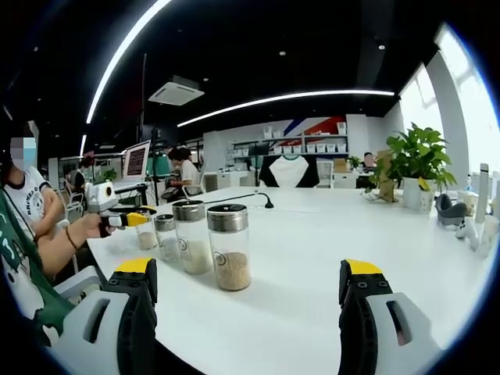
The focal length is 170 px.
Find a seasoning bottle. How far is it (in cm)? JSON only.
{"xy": [228, 219], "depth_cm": 18.8}
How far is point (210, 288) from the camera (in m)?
0.208
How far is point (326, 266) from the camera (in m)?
0.243
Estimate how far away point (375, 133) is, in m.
3.806
